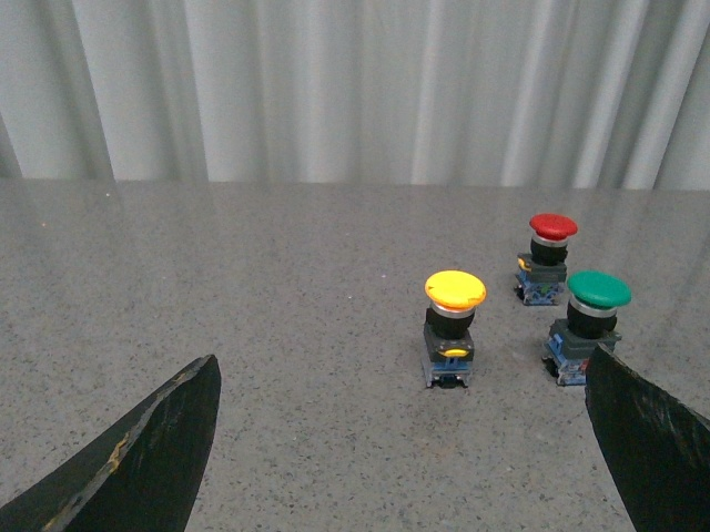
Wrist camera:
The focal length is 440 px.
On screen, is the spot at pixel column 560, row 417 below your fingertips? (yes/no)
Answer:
yes
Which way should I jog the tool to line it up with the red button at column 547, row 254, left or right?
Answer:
right
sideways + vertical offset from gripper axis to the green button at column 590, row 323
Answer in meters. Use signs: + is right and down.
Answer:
(0.144, 0.105)
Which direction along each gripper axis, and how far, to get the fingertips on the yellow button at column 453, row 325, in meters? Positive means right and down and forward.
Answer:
(0.053, 0.103, 0.148)
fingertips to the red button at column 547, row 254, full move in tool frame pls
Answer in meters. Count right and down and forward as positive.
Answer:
(0.155, 0.109, 0.256)
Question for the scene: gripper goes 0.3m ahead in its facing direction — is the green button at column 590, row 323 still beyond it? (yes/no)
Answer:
no
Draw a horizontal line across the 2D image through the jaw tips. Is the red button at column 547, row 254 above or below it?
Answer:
above
